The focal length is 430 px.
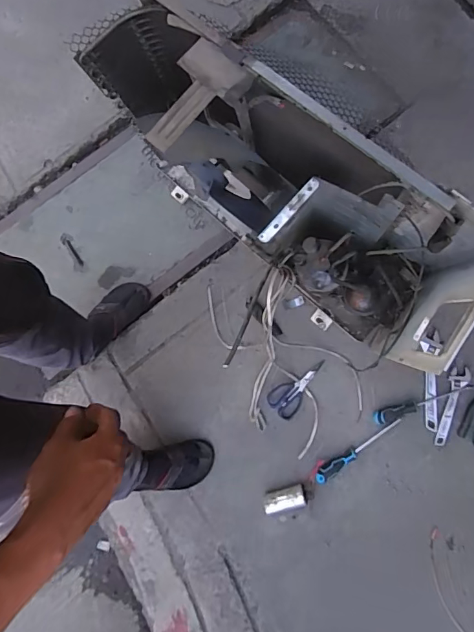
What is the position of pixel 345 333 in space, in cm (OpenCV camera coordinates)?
(28.5, 2.6, 114.9)

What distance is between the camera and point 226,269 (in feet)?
3.991

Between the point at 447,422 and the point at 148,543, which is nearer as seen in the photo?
the point at 447,422

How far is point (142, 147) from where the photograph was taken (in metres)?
1.263

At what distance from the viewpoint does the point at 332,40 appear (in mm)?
1165

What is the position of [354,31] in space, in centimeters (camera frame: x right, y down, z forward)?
(35.8, -87.1, 113.6)

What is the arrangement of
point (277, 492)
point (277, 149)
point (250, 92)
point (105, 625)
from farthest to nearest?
point (105, 625)
point (277, 492)
point (277, 149)
point (250, 92)

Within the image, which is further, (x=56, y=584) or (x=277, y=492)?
(x=56, y=584)

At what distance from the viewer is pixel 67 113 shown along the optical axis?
1291mm

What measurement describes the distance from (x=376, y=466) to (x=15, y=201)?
1.279 metres

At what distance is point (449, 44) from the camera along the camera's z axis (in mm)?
1092

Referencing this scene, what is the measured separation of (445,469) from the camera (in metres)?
1.120

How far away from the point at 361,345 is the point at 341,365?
0.072 meters

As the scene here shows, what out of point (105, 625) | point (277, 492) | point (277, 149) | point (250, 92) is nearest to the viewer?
point (250, 92)

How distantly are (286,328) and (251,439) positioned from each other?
11.40 inches

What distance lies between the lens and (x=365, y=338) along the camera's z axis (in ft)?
3.710

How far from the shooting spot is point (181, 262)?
1.264m

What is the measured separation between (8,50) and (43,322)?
1.124 m

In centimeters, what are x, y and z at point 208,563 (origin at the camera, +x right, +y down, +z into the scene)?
(-6.1, 56.2, 123.1)

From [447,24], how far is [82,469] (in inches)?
55.33

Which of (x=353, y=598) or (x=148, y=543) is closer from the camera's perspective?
(x=353, y=598)

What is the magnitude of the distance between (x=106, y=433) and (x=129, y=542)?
3.001ft

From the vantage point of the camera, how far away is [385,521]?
115.0 cm
